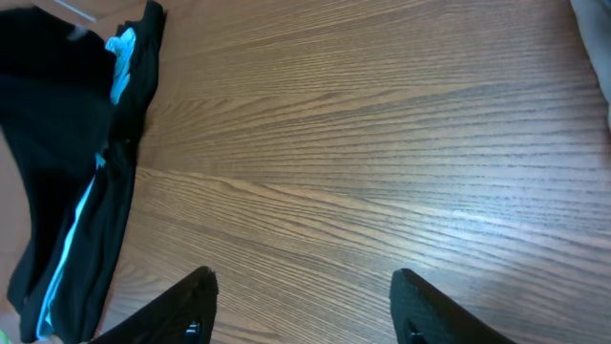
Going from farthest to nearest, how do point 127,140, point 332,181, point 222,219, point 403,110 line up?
point 127,140 > point 222,219 > point 332,181 > point 403,110

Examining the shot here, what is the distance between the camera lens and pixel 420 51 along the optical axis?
0.325 m

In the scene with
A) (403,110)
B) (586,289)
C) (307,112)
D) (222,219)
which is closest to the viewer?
(586,289)

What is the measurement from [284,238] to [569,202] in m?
0.265

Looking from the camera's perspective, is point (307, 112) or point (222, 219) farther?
point (222, 219)

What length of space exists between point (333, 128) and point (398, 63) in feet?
0.325

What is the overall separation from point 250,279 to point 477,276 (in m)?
0.246

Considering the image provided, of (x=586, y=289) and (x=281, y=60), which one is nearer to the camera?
(x=586, y=289)

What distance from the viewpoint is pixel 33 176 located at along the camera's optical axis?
1.934ft

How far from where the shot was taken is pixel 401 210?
300mm

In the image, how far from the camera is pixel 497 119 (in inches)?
10.74

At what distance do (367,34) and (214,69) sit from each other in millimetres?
262

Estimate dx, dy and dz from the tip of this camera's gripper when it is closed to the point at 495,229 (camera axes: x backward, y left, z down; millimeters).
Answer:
(-162, -161, 15)

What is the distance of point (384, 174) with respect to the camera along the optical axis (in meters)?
0.317

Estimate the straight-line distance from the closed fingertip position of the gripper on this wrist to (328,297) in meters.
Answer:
0.247

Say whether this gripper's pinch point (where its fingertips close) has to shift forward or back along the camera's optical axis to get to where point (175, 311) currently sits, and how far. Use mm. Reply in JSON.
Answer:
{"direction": "back", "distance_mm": 28}

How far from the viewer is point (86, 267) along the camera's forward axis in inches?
22.02

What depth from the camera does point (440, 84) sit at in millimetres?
306

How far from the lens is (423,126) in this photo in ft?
1.003

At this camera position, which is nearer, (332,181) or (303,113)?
(332,181)

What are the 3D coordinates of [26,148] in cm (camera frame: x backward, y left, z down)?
(-56.4, 50.9, -4.1)

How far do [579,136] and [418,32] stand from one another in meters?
0.177

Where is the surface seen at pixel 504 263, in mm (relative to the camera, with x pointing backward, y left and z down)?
(-248, -163, 75)

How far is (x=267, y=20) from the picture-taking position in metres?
0.461

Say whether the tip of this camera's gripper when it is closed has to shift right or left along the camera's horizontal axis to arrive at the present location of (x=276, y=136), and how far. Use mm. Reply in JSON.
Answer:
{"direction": "left", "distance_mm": 34}

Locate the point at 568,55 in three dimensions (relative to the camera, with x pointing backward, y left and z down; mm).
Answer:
(-255, -221, -95)

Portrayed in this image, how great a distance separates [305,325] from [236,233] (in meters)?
0.143
